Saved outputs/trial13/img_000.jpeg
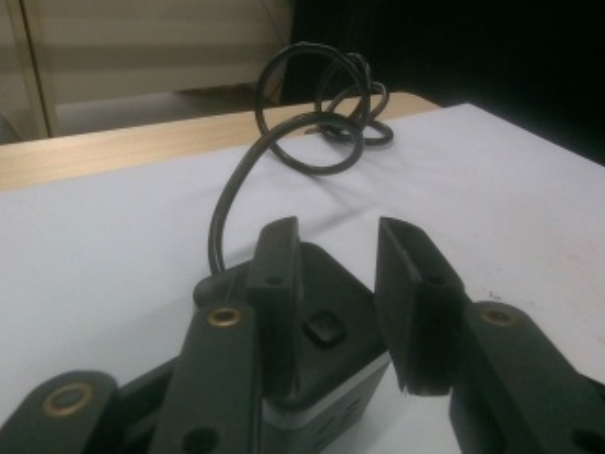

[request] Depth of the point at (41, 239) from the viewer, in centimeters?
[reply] 22.5 centimetres, roughly.
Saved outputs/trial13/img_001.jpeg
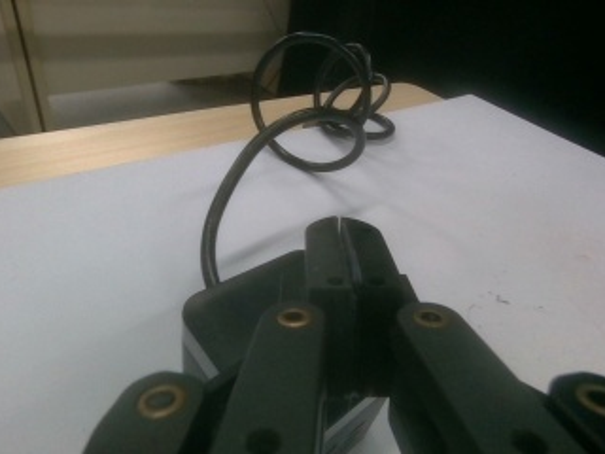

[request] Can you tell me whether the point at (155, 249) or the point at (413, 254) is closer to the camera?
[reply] The point at (155, 249) is in front.
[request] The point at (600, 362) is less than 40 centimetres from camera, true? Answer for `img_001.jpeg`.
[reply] yes
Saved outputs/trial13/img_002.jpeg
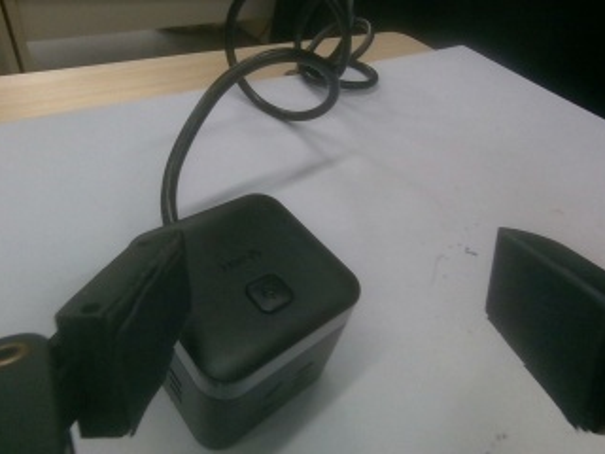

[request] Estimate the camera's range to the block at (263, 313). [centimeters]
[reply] I'd estimate 12.0 centimetres.
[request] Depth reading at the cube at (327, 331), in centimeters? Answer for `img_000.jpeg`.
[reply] It's about 13.5 centimetres away.
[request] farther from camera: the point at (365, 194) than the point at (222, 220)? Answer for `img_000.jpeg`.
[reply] yes
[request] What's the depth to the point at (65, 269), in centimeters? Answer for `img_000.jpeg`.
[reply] The camera is 21.2 centimetres from the point at (65, 269).
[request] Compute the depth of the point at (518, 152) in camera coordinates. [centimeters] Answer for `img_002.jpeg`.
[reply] Around 35.1 centimetres.
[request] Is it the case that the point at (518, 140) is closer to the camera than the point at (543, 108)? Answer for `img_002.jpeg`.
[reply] yes
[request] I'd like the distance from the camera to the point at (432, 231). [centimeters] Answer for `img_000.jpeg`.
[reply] 30.2 centimetres.
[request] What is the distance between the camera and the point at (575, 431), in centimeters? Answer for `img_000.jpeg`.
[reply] 4.8 centimetres, roughly.
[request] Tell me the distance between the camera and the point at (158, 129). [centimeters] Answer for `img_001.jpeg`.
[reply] I'd estimate 36.6 centimetres.
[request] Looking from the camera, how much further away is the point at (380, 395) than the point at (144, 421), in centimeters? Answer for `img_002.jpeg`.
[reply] About 2.5 centimetres.
